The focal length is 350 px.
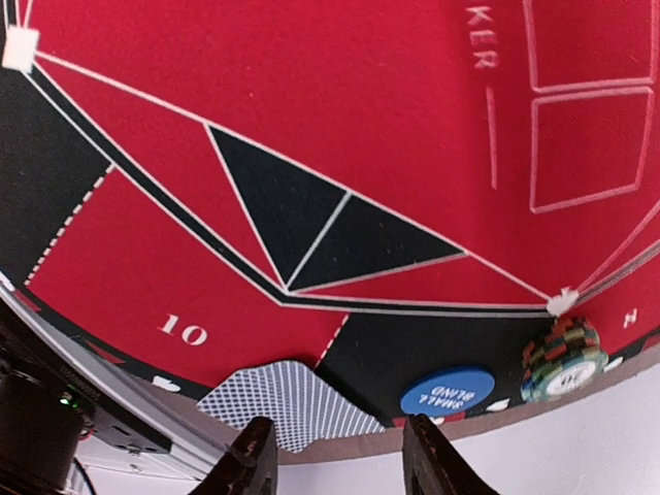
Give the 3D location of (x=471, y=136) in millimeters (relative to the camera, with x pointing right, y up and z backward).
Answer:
(34, 27, -79)

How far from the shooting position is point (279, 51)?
0.218 feet

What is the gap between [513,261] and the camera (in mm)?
106

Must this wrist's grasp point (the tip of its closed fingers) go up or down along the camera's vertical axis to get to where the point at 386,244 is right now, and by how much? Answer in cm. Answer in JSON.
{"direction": "up", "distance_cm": 5.5}

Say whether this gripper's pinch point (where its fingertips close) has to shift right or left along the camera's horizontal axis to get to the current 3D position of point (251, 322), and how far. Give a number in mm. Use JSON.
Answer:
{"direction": "left", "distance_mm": 32}

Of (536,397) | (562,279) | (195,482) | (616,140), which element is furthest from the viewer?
(195,482)

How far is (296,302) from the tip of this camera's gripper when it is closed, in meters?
0.044

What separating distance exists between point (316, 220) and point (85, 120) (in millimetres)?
70

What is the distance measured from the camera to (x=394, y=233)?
0.320ft

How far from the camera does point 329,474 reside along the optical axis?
0.245 meters

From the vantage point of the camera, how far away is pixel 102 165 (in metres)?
0.081

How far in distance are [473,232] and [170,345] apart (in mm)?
123

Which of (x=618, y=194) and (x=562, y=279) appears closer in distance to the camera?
(x=618, y=194)

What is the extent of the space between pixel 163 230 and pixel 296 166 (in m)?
0.045

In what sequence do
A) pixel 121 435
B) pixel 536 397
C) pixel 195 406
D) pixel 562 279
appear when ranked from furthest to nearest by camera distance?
1. pixel 121 435
2. pixel 195 406
3. pixel 536 397
4. pixel 562 279

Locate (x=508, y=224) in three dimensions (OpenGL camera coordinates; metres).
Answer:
(0.052, 0.006, -0.096)

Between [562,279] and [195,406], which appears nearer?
[562,279]

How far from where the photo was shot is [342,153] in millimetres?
82

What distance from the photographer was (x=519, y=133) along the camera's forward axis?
7.8cm

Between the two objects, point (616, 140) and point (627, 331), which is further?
point (627, 331)

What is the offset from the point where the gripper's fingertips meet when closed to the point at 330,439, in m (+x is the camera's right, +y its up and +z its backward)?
(-0.004, -0.073, -0.113)

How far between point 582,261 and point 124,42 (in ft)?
0.512

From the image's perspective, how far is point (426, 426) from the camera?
0.081 m

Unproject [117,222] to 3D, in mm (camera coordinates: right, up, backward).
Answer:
(-66, 7, -92)

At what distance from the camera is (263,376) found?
5.54 inches

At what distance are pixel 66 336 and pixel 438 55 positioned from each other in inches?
7.36
